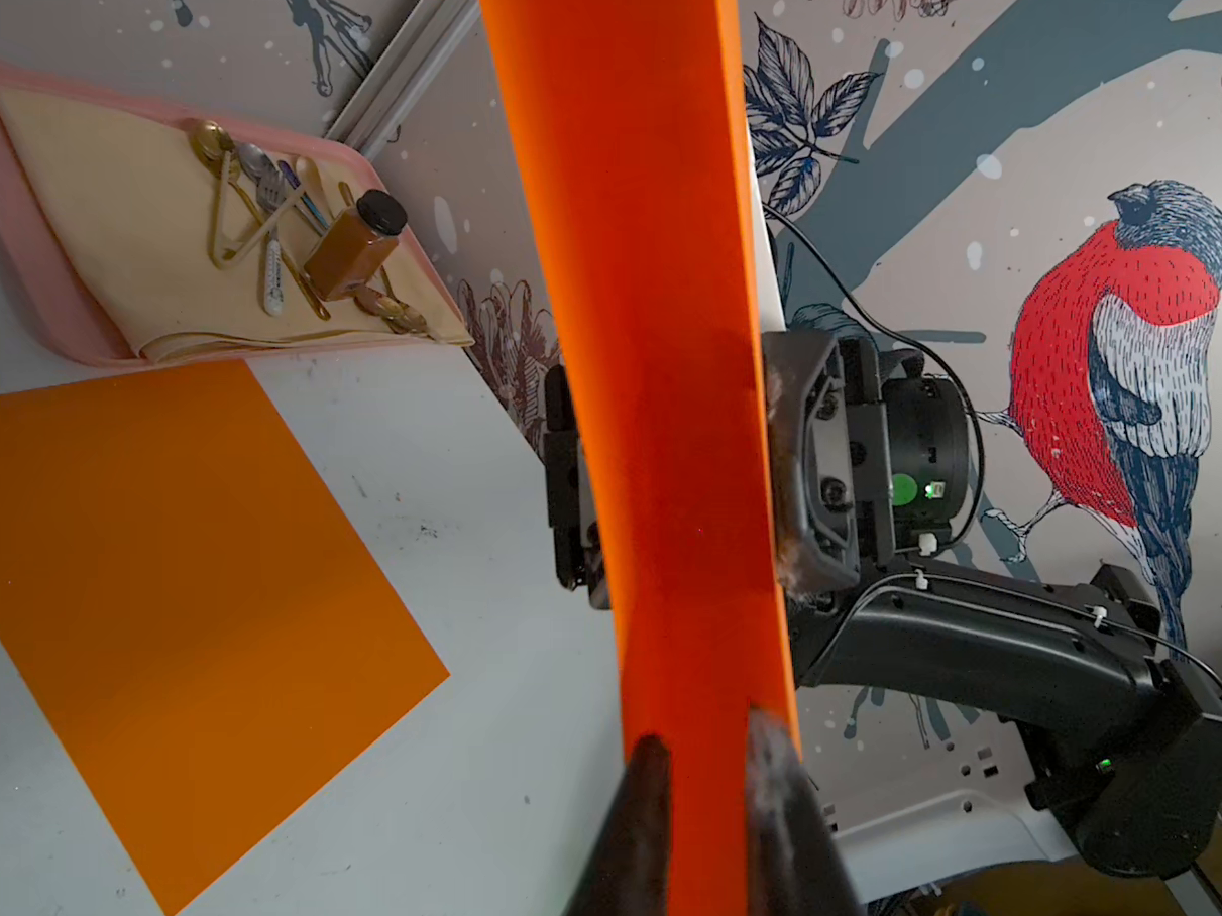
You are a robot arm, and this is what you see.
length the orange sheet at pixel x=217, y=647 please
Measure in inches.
Approx. 11 inches
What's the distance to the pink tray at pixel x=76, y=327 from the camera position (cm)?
Approx. 46 centimetres
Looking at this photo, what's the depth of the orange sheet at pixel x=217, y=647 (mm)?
Approx. 421 millimetres
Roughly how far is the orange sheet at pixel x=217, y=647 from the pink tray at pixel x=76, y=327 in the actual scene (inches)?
Approx. 9 inches
